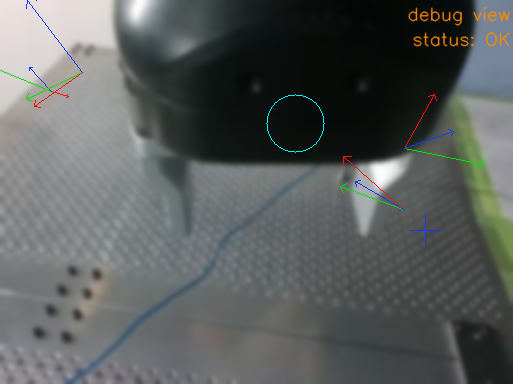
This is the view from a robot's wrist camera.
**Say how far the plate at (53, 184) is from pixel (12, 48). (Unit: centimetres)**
~115.8 cm

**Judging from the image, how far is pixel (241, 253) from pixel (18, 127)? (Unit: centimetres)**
~46.6 cm

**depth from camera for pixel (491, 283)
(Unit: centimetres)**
~62.5 cm

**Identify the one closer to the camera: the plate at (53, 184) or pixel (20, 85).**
the plate at (53, 184)

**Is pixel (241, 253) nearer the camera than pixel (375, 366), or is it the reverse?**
pixel (375, 366)

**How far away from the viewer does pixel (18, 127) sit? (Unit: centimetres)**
~81.5 cm

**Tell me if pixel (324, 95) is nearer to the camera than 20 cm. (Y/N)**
Y

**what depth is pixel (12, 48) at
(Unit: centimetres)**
~162.4 cm

